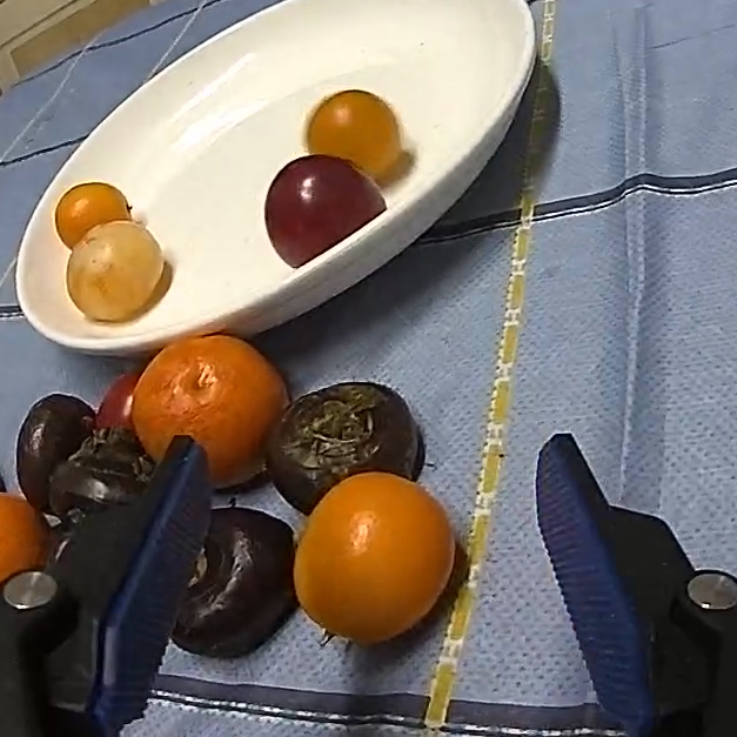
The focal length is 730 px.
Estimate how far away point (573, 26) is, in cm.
32.3
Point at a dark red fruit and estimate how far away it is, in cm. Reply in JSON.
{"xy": [322, 201], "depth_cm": 23.0}
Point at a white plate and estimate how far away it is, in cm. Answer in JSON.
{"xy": [440, 41], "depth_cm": 33.9}
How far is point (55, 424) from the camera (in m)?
0.22
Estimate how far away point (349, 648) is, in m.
0.17
